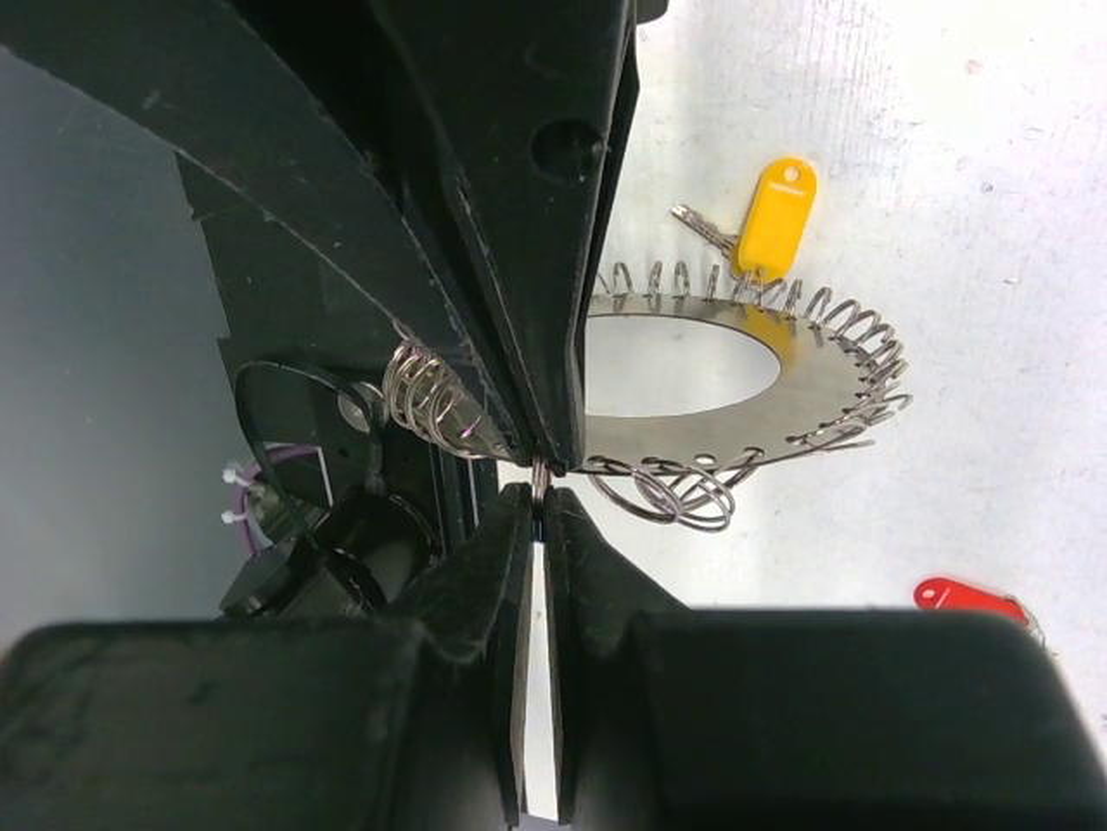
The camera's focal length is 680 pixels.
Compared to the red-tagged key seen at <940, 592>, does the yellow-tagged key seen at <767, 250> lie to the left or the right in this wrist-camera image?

left

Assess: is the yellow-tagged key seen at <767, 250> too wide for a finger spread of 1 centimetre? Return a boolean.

true

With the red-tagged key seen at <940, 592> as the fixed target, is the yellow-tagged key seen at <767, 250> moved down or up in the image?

down

